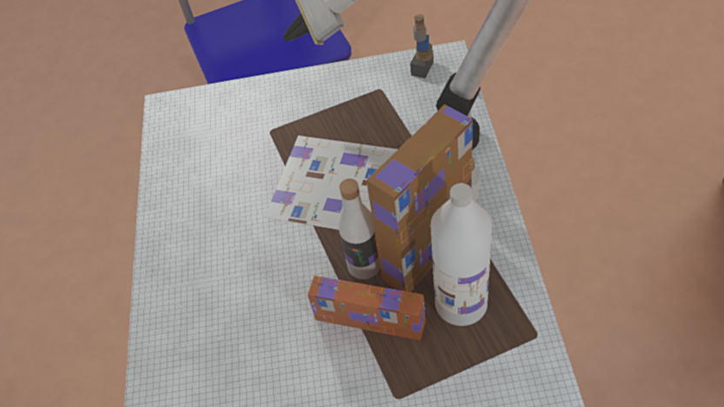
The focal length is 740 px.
1. Which is at a greater distance from the camera, the spot at pixel (x=206, y=233) or the box at (x=417, y=194)?
The spot at pixel (x=206, y=233).
2. Depth to the spot at pixel (x=475, y=315), please. Use metres.
1.23 metres.
3. What's the length of the vector from the box at (x=417, y=194) to the block at (x=421, y=66) in metres?
0.54 metres.
4. Now find how far the spot at pixel (x=206, y=233) is from the bottle at (x=357, y=232). Use metres.
0.36 metres.
